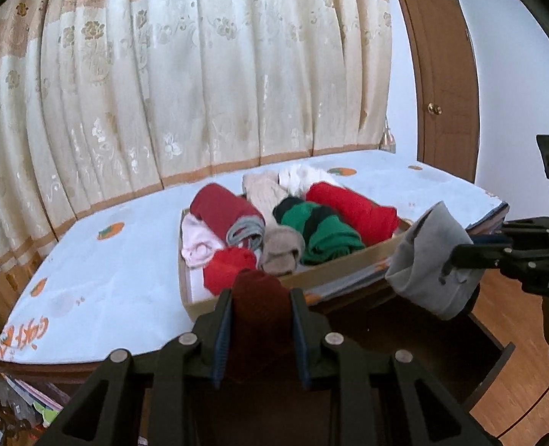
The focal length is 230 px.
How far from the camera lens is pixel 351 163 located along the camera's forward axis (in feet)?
2.196

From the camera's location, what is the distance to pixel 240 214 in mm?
301

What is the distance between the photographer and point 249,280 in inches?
4.55

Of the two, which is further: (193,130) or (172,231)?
(193,130)

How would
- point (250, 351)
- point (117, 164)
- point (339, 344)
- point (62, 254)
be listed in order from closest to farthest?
1. point (339, 344)
2. point (250, 351)
3. point (62, 254)
4. point (117, 164)

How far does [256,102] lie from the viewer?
25.46 inches

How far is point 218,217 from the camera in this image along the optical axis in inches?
12.30

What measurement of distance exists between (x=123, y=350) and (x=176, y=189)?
2.121 feet

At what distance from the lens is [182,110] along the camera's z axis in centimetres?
57.2

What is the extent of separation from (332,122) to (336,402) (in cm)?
81.1

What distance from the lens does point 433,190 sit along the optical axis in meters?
0.452

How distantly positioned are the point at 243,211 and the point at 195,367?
248 millimetres

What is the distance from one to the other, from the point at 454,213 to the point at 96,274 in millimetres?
662

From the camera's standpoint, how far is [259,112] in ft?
2.164

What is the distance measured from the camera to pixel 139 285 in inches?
10.83

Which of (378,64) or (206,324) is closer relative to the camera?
(206,324)

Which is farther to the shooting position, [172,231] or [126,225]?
[126,225]

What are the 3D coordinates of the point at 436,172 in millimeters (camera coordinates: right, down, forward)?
(486, -157, 562)

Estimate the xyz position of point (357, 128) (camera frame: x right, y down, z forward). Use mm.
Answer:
(309, -352, 775)

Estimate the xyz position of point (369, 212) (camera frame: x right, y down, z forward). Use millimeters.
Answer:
(128, -15, 294)

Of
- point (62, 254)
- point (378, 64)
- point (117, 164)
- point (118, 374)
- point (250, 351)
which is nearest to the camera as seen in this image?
point (118, 374)

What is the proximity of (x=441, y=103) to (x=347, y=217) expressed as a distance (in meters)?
1.215

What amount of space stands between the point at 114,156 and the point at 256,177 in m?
0.473
